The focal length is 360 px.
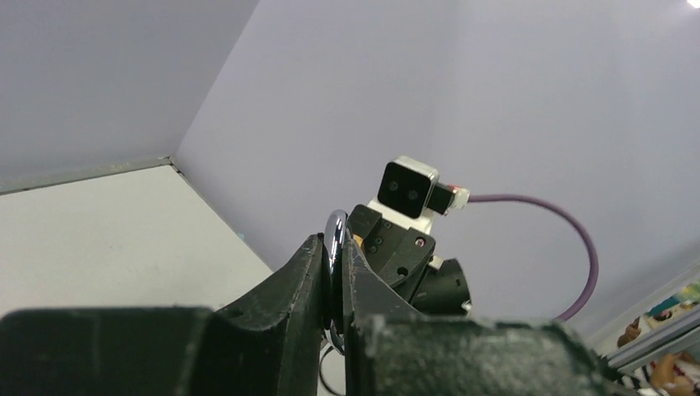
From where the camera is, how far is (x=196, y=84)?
2.774 ft

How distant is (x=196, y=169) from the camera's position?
3.181 feet

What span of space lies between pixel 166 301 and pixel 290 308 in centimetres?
68.5

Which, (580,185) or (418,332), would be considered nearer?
(418,332)

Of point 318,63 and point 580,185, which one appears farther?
point 318,63

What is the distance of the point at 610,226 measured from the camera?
2.225ft

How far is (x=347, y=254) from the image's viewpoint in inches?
4.76

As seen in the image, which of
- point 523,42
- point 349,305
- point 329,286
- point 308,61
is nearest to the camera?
point 349,305

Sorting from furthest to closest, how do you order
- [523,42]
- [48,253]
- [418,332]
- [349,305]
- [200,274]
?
1. [200,274]
2. [523,42]
3. [48,253]
4. [349,305]
5. [418,332]

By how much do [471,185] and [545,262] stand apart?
216mm

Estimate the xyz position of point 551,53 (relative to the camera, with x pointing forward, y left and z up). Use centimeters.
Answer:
(64.6, -36.0, 25.8)

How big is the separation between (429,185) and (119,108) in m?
0.698

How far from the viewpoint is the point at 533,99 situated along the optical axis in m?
0.672

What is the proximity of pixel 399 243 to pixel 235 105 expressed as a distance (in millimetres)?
745

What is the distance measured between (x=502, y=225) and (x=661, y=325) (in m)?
0.305

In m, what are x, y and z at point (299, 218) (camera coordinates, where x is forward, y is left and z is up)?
(0.893, 0.125, -0.051)

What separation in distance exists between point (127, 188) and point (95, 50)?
12.15 inches

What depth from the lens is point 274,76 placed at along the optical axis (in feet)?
2.739

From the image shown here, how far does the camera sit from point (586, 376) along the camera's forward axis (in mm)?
30

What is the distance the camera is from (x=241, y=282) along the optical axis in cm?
80.3

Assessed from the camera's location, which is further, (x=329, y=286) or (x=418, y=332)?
(x=329, y=286)

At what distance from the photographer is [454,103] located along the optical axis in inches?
28.28

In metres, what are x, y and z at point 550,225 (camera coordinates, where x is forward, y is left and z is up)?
(0.714, -0.396, -0.054)
